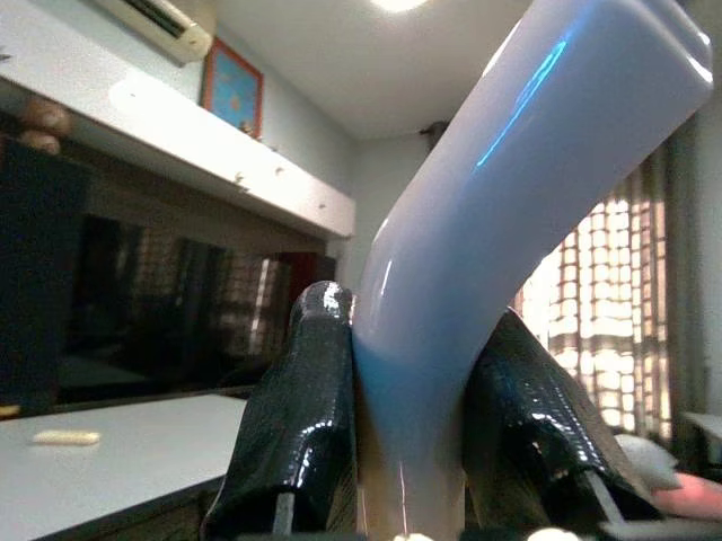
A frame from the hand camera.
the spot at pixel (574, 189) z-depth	2.4 inches
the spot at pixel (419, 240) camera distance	2.5 inches
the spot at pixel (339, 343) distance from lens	2.8 inches
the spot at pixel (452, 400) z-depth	2.7 inches
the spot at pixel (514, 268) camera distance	2.5 inches
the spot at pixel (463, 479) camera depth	3.0 inches
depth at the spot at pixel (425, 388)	2.7 inches
